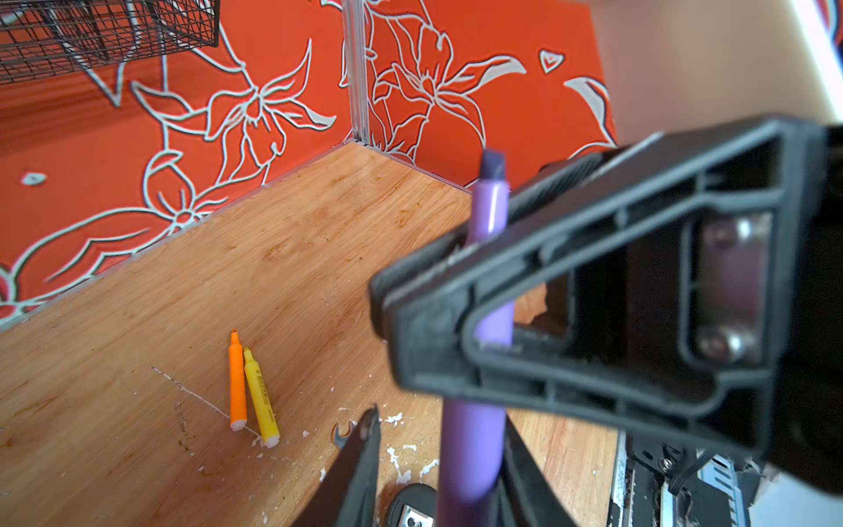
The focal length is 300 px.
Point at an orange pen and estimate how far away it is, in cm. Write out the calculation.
Pixel: (235, 350)
Opposite edges: (236, 332), (238, 430)
Apparent size = √((238 - 236)² + (430 - 332)²) = 98 px
True size ≈ 11.6 cm
Depth = focal length · true size / apparent size = 300 · 11.6 / 98 = 35.5 cm
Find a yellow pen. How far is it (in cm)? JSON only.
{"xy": [270, 436], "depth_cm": 31.6}
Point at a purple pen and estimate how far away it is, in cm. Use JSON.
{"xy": [484, 447], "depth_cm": 6.9}
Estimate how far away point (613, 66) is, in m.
0.095
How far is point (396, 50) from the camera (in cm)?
66.0
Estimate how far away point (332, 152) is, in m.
0.723
